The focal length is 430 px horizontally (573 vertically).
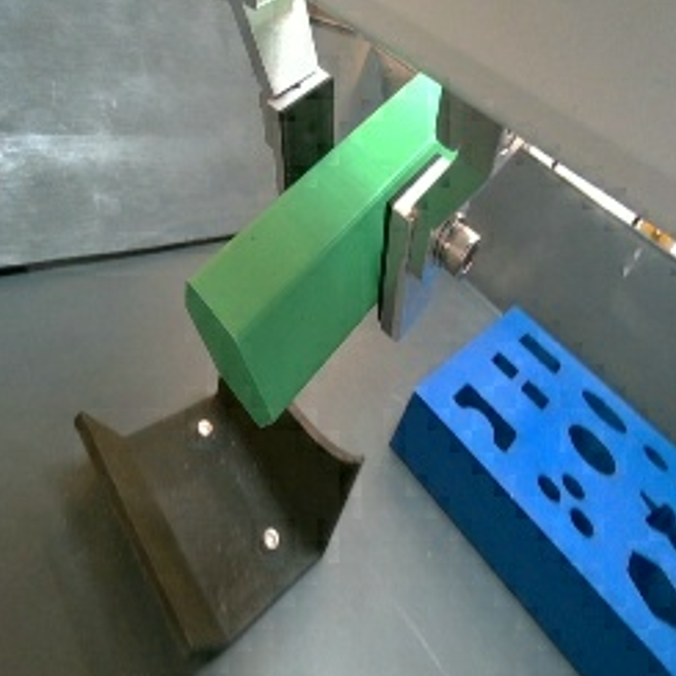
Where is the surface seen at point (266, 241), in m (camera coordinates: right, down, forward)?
(-0.020, -0.021, 0.122)

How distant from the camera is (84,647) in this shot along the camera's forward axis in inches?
8.04

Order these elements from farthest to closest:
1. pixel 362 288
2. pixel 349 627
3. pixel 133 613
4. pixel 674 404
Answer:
pixel 674 404
pixel 349 627
pixel 133 613
pixel 362 288

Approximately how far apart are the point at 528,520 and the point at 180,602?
0.741 ft

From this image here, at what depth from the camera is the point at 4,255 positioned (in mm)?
324

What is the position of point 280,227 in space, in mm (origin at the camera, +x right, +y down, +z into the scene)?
(-17, -24, 124)

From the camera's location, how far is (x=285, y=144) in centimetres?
14.5

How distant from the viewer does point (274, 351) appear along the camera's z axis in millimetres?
122

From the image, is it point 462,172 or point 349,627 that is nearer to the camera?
point 462,172

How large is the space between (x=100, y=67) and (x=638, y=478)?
54.9 cm

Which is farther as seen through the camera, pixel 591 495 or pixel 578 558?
pixel 591 495

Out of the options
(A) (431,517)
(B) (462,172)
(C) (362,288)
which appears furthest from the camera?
(A) (431,517)

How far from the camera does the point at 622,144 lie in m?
0.060

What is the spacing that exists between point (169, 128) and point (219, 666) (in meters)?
0.368

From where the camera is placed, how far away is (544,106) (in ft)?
0.215

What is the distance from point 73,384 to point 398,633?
24.9cm

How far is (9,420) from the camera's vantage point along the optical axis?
0.850 ft

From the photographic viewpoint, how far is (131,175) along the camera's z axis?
395 millimetres

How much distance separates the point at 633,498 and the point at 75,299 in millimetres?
465

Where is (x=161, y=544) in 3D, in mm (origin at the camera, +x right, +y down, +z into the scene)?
(-93, 82, 223)

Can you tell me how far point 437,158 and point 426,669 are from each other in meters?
0.229

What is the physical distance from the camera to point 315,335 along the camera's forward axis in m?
0.133

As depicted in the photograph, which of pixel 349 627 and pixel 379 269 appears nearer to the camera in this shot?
pixel 379 269
